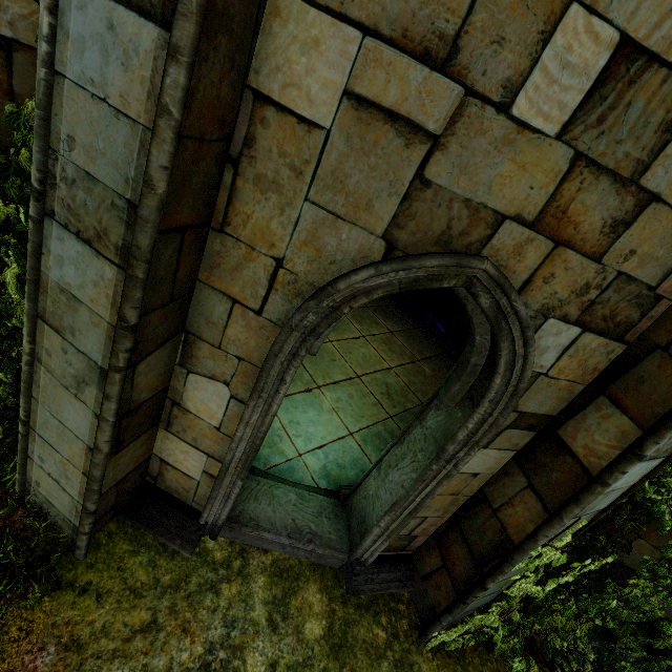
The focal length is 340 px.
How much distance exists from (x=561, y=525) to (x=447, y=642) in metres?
2.26

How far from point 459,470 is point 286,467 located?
9.05 feet

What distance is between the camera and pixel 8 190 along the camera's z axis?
2859 millimetres

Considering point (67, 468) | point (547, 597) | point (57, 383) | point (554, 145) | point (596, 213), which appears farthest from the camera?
point (547, 597)

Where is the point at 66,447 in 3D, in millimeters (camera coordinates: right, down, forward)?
(-2240, 930, 2795)

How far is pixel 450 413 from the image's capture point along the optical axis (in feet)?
10.3

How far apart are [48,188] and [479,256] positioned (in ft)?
8.50

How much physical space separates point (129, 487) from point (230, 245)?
299cm

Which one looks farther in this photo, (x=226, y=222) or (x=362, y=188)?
(x=226, y=222)

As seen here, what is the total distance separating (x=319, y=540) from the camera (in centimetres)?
416

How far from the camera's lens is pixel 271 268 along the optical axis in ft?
7.66

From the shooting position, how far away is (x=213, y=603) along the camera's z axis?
11.7ft

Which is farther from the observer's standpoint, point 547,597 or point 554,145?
point 547,597

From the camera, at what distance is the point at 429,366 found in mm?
8773

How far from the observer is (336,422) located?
6.06 metres

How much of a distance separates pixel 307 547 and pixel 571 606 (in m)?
2.81

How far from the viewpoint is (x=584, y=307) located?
234cm

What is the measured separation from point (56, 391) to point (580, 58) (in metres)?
3.87

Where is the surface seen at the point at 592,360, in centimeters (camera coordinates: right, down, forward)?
(208, 20, 272)

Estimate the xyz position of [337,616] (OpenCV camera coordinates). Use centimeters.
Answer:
(2, 326, 390)

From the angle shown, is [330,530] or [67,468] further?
[330,530]

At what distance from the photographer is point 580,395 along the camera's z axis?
2947mm

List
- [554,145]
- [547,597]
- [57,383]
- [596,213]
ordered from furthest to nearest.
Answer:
[547,597], [57,383], [596,213], [554,145]
